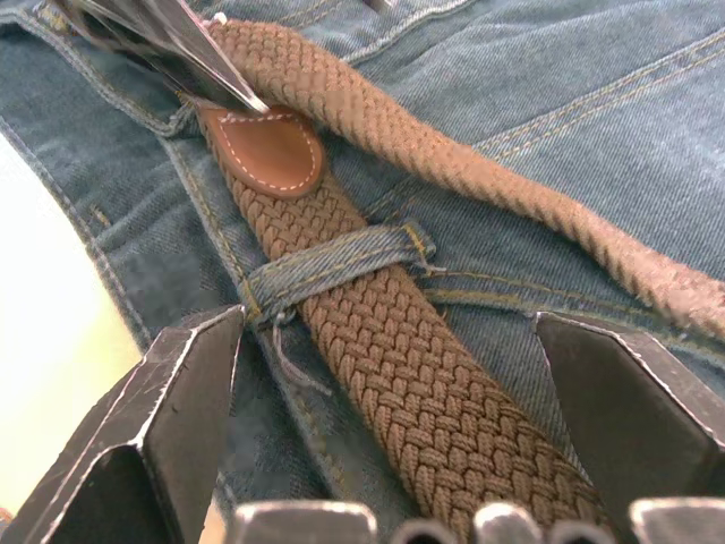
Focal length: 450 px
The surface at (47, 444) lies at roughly 11.2 centimeters from the camera.
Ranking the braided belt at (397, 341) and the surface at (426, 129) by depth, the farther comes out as the surface at (426, 129).
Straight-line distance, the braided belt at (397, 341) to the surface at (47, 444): 9.4 centimeters.
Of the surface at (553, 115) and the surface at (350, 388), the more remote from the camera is the surface at (553, 115).
